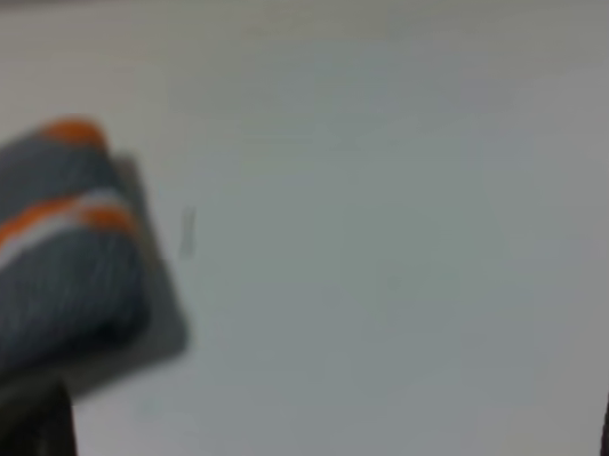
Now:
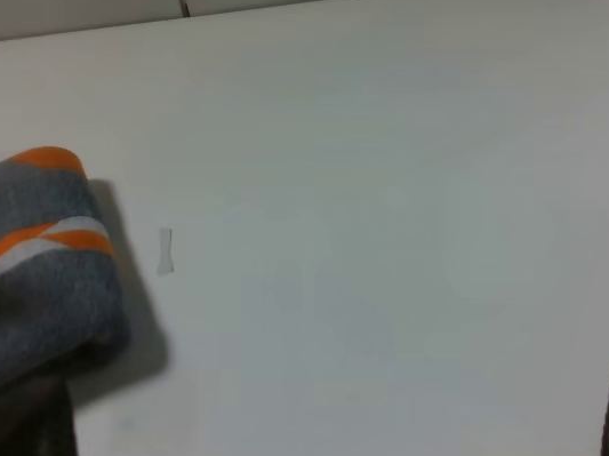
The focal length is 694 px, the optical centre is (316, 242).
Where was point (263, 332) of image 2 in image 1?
[284, 318]
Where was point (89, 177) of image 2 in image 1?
[114, 151]
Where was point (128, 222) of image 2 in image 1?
[151, 199]
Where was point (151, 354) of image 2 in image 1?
[170, 335]
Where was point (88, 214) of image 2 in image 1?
[110, 190]
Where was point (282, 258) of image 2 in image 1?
[306, 243]
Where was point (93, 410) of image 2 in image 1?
[110, 389]
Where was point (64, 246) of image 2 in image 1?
[86, 222]
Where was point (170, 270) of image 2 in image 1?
[190, 252]
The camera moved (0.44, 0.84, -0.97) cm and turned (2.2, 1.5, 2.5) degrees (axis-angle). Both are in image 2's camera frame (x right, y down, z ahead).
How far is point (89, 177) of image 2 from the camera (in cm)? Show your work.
Match in image 1: (114, 151)
Lens distortion: small
Without the rotation = (114, 151) rotated by (-2.2, -1.5, -2.5) degrees = (92, 187)
Disparity in y = 187 - 177 = 10 px
Pixels from centre = 187 - 242 = -55 px
Depth = (focal length × move down - pixels from centre × move ahead) / disparity = (694 × 0.84 - (-55) × (-0.97)) / 10 = (582.96 - 53.35) / 10 = 529.61 / 10 = 53.0 cm
